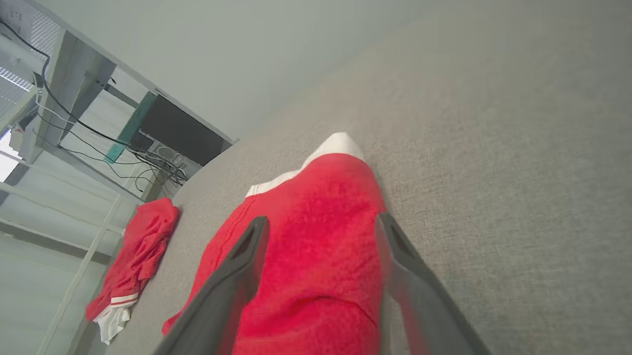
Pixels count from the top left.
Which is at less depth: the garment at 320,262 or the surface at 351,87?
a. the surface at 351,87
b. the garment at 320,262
b.
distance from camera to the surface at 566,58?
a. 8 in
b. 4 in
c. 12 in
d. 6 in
d.
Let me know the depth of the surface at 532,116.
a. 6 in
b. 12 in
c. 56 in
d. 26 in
a.
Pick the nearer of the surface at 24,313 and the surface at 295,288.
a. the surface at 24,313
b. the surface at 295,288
b.
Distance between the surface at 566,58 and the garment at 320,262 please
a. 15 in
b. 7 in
b.
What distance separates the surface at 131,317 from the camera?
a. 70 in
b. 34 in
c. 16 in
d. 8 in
c.
